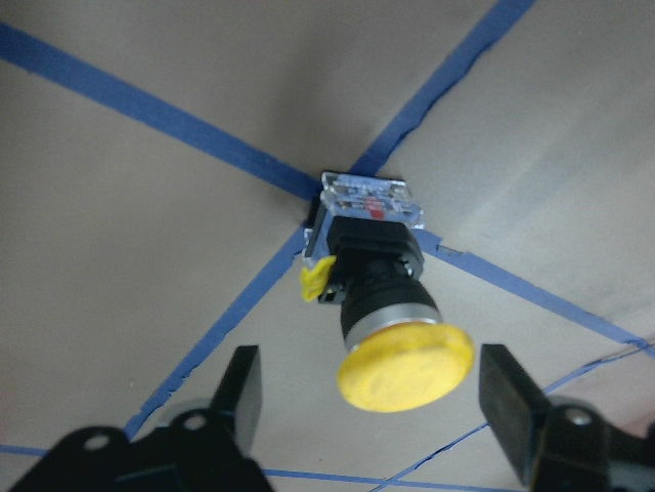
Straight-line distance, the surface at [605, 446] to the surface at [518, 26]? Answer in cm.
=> Approximately 11.4 cm
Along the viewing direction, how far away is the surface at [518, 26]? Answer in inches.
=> Approximately 5.6 in
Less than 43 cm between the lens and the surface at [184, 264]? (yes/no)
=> Yes
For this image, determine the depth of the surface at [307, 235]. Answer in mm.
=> Approximately 184 mm
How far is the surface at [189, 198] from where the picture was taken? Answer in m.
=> Approximately 0.166 m
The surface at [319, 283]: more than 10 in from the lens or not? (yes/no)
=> No
